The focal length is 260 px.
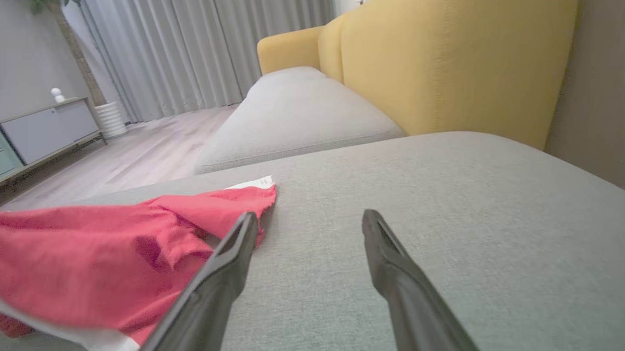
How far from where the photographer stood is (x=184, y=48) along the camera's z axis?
3.42m

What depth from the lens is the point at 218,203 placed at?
0.27m

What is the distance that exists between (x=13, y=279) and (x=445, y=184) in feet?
1.36

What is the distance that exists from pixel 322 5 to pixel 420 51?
3350 mm

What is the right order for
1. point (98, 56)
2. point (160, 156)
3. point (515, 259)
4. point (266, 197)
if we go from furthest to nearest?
1. point (98, 56)
2. point (160, 156)
3. point (266, 197)
4. point (515, 259)

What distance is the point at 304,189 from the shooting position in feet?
1.11

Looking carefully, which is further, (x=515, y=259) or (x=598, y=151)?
(x=598, y=151)

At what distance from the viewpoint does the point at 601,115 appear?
521 millimetres

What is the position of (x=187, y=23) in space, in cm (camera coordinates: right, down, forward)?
(-153.5, -186.0, 331.5)

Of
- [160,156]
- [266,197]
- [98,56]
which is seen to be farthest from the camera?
[98,56]

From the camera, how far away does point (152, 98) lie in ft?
11.83

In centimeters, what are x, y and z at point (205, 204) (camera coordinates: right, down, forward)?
(-10.8, 3.0, 26.1)

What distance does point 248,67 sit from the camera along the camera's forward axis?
3.59 m

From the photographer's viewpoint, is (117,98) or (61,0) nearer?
(61,0)

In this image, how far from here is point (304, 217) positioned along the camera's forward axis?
28.3 centimetres

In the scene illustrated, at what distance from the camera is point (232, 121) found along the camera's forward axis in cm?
92.2

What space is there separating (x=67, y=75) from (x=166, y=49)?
1117mm

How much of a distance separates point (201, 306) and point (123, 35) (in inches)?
169.91

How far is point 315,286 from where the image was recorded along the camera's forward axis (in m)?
0.20

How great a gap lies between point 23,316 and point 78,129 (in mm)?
3010

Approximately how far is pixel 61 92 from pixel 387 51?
3.33 m

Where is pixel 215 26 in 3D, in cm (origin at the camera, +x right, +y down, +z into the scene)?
(-120.7, -183.8, 336.8)

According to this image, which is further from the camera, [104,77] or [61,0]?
[104,77]
